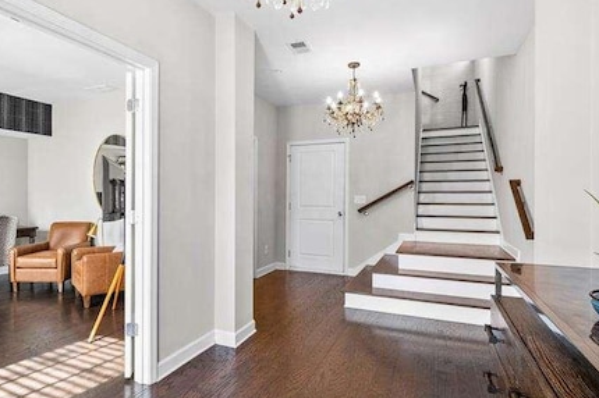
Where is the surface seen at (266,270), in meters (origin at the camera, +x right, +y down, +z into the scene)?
(-0.57, 1.17, 6.32)

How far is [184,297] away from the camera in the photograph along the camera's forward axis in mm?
2881

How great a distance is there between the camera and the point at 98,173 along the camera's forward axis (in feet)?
18.1

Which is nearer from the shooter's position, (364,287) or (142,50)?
(142,50)

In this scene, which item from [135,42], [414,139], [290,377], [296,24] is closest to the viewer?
[135,42]

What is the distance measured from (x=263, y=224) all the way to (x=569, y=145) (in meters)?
4.57

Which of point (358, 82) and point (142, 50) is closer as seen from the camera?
point (142, 50)

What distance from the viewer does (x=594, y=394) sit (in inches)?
36.2

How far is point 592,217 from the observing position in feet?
7.49

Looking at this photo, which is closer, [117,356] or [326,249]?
[117,356]

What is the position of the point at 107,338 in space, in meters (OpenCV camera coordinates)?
(-1.73, 1.25, 3.33)

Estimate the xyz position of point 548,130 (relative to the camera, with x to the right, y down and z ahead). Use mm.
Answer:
(1509, -432, 2416)

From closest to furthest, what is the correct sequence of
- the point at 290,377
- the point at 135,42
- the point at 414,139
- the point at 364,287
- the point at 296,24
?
1. the point at 135,42
2. the point at 290,377
3. the point at 296,24
4. the point at 364,287
5. the point at 414,139

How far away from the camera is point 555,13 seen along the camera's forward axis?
2.35 meters

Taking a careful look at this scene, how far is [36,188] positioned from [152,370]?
503cm

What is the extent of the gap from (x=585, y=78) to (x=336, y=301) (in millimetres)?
3312

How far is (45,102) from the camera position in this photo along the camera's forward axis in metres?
5.71

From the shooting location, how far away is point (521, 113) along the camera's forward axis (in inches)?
161

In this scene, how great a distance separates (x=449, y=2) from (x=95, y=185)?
519 cm

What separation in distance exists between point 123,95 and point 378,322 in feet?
15.2

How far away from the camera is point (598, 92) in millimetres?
2177

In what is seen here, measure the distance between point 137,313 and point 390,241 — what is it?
4459 mm

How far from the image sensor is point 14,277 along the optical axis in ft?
15.1
